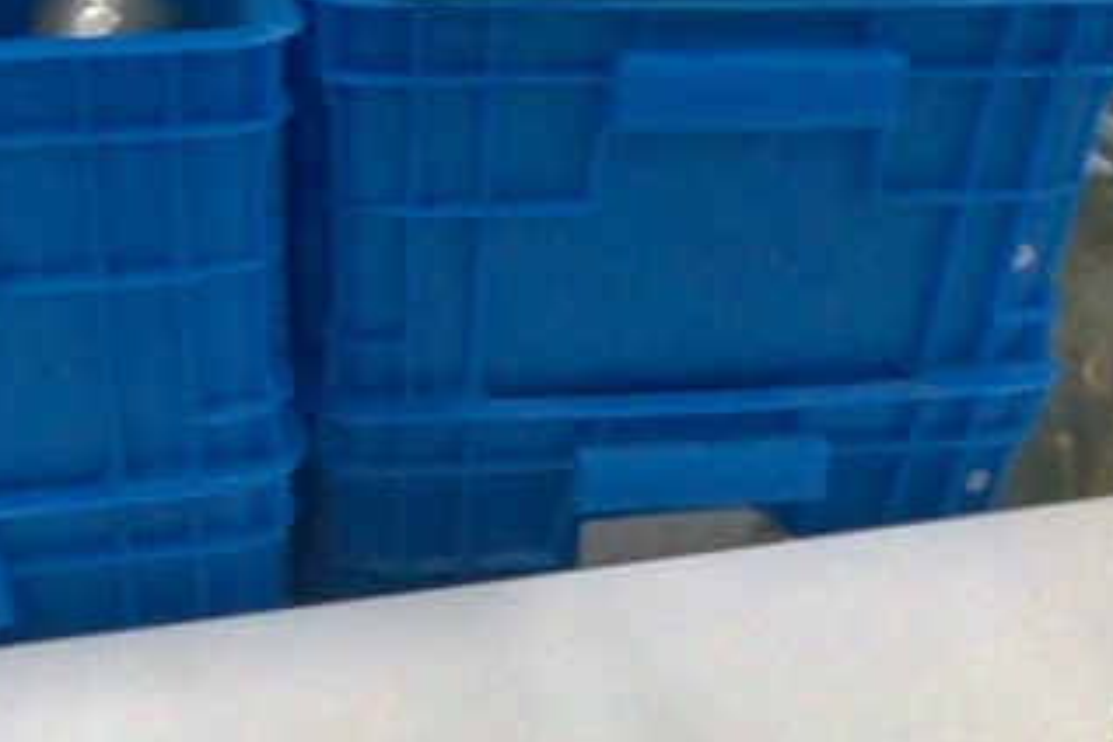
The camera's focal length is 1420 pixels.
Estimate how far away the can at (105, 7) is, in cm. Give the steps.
Actual span ≈ 6.3 cm
Edges: (36, 7), (176, 7)
Span in pixels = 176 - 36 = 140 px
Distance from the camera = focal length · actual span / span in pixels = 1420 · 6.3 / 140 = 63.9 cm
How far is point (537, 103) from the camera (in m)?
0.490
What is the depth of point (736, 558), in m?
0.549
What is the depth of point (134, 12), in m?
0.605
